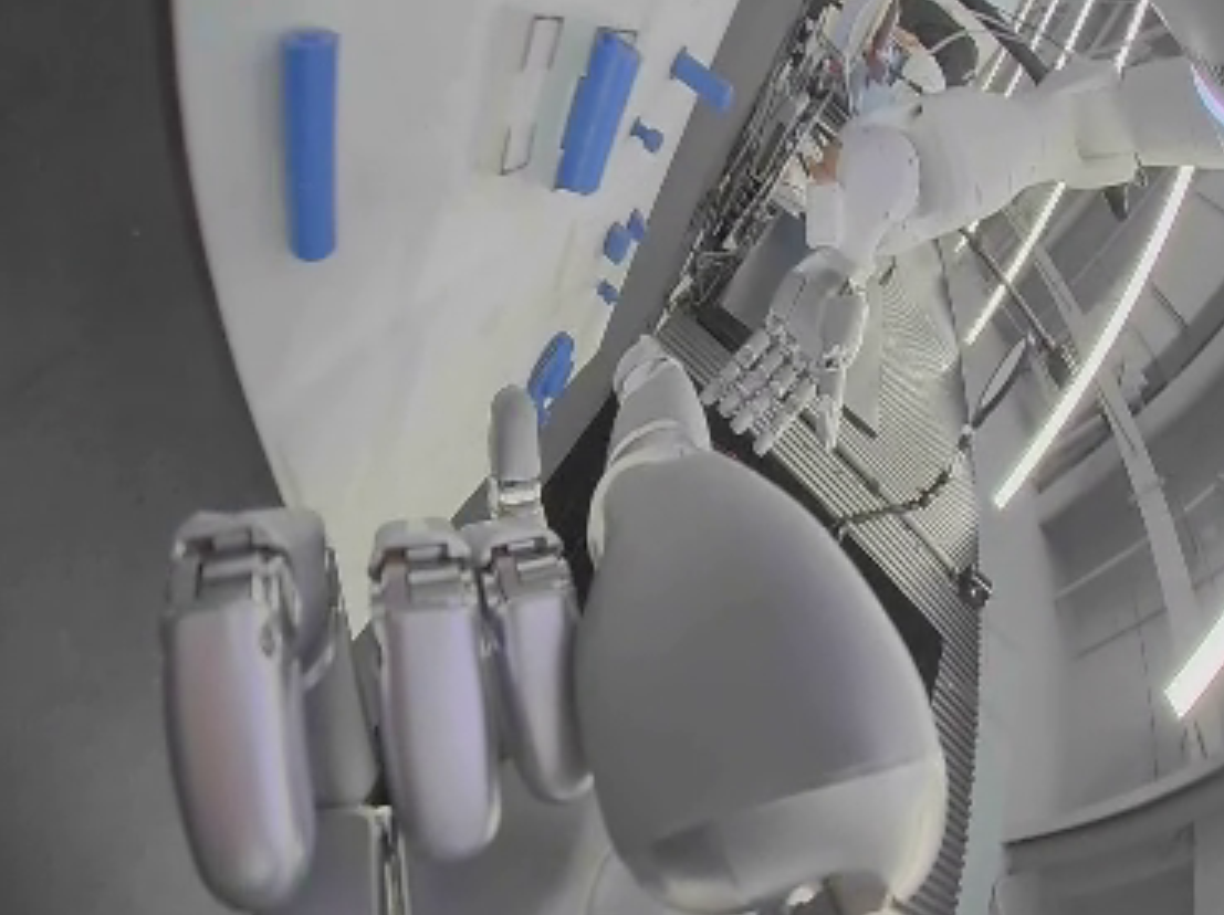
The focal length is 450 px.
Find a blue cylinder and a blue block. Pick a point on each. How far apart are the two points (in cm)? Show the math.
Blue cylinder: at (310, 58), depth ≈ 6.7 cm
Blue block: at (612, 64), depth ≈ 15.6 cm
Gap across the image ≈ 8.8 cm
Depth gap = 15.6 − 6.7 = 8.9 cm
Distance = √(gap across the image² + depth gap²) = √(8.8² + 8.9²) = 12.5 cm
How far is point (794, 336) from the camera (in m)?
0.432
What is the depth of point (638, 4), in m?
0.178
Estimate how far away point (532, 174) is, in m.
0.199
